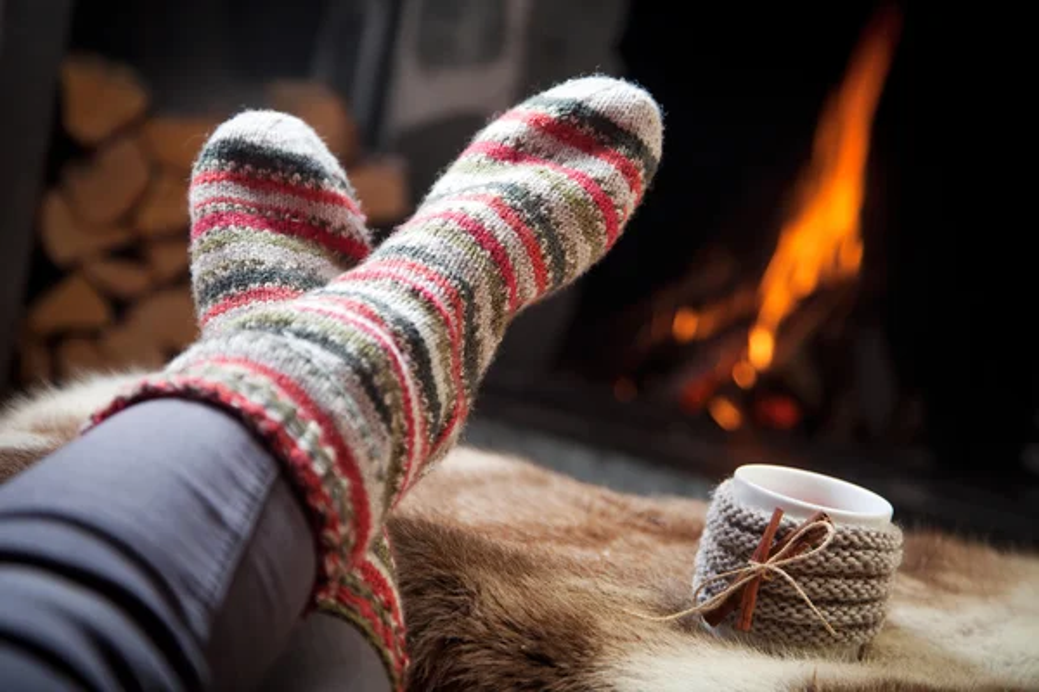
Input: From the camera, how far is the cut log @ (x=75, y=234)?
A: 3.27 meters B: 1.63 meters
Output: B: 1.63 meters
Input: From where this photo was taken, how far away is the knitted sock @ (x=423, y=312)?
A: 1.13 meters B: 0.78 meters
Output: B: 0.78 meters
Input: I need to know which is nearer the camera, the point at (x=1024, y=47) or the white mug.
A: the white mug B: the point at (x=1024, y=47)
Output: A: the white mug
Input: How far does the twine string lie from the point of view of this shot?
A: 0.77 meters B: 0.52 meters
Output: A: 0.77 meters
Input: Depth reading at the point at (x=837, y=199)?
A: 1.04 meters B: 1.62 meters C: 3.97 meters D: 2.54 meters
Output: B: 1.62 meters
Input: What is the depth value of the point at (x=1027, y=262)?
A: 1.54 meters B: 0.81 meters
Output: A: 1.54 meters
